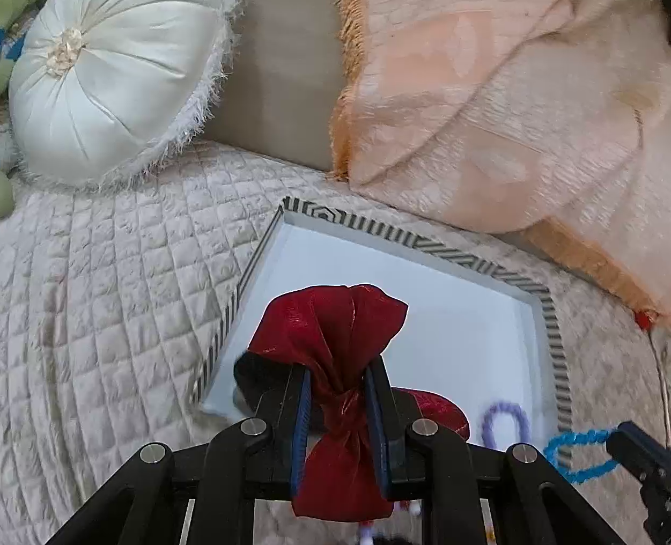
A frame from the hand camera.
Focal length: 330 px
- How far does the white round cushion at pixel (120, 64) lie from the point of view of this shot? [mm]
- Roughly 258 millimeters.
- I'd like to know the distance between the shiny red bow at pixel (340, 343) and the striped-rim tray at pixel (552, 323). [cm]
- Roughly 32.5 centimeters.
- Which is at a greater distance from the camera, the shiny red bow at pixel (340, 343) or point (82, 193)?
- Point (82, 193).
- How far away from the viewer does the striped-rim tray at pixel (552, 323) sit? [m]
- Roughly 0.319 meters.
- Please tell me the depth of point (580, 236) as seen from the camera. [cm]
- Roughly 37.4 centimeters.
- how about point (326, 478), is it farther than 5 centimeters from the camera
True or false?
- True.
